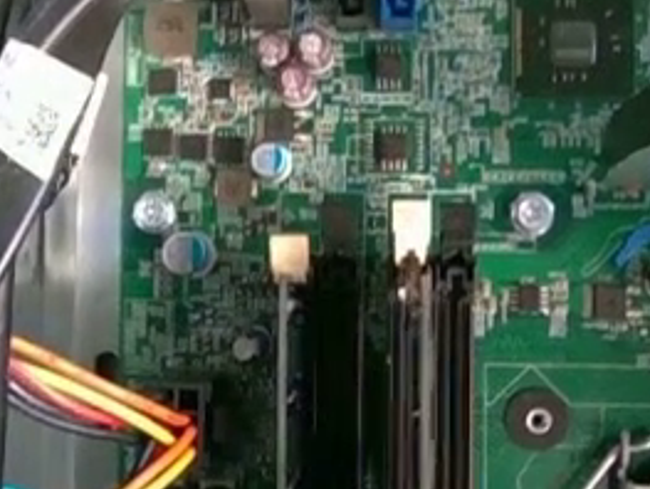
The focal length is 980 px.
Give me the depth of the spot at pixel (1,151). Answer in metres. I'd estimate 0.118 metres.
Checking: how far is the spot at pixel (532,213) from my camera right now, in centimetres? 18.2 centimetres from the camera.
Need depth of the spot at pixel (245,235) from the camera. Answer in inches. 7.2 inches, roughly.
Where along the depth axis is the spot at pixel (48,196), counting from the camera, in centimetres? It's 11.7 centimetres away.
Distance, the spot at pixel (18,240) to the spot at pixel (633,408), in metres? 0.119 metres
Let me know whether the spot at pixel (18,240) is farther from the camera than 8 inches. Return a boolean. false
